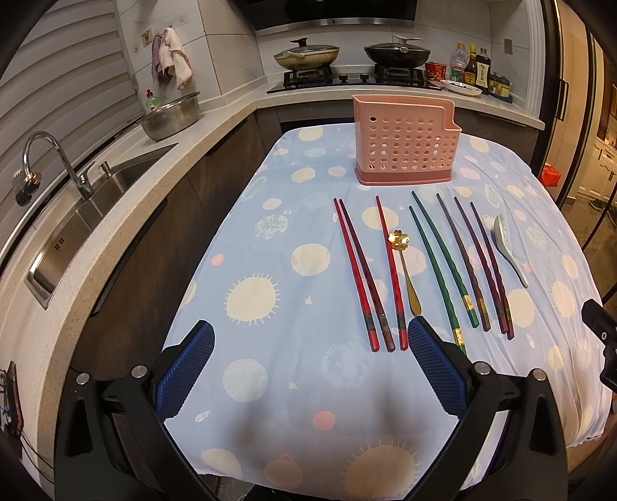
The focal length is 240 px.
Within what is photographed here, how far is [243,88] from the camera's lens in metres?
0.936

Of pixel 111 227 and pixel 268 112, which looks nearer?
pixel 111 227

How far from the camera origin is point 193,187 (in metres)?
0.554

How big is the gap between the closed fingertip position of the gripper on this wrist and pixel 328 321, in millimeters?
117

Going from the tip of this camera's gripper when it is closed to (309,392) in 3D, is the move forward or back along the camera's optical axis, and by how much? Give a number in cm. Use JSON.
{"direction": "forward", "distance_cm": 6.1}

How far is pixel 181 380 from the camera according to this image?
0.239 feet

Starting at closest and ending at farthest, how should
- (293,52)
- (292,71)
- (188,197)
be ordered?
(188,197) < (293,52) < (292,71)

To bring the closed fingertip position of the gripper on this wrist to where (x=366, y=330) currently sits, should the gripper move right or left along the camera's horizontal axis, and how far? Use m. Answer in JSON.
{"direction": "right", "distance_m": 0.059}

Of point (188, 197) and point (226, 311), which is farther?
point (188, 197)

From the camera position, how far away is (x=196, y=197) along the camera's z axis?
0.571 metres

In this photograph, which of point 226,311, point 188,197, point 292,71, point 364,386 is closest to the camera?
point 364,386

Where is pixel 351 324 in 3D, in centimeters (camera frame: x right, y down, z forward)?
(4.4, 7.6, 23.3)

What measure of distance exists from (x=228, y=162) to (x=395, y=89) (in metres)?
0.671

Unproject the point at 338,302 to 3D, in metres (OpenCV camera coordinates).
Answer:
(0.032, 0.057, 0.253)

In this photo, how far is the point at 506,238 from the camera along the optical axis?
0.856ft

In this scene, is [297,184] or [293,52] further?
[293,52]

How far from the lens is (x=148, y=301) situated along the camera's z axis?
41.1cm

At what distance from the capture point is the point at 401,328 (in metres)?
0.219

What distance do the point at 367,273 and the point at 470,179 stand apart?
0.319m

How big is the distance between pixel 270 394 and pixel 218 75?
1.083m

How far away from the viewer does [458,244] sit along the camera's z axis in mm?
278

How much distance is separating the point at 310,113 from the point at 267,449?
994 millimetres

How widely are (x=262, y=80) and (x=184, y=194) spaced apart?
1.047 m

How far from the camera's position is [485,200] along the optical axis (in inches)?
12.99

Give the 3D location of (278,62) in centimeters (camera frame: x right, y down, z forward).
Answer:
(-14.1, -89.0, 86.3)

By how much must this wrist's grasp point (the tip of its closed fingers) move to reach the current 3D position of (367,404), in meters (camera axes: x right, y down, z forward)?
(0.053, 0.104, 0.045)
